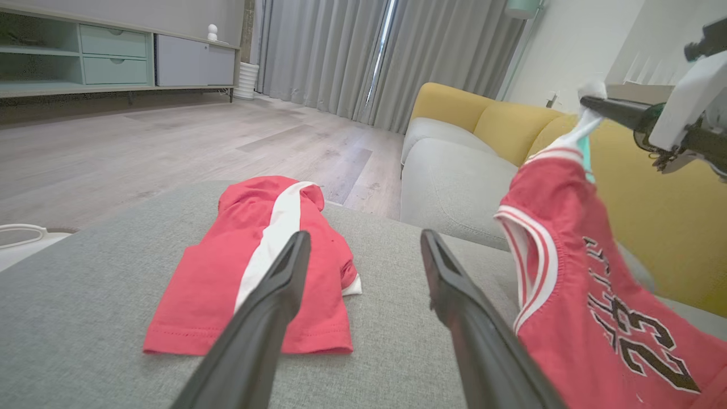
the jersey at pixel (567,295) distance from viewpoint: 216 millimeters
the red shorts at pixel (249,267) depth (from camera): 218 millimeters
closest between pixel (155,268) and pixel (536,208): pixel (155,268)
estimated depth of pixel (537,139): 1474 millimeters
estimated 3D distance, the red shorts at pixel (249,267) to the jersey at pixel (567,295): 253 millimeters
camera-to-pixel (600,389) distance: 179 millimeters
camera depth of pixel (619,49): 1434 millimeters
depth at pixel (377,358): 206 millimeters
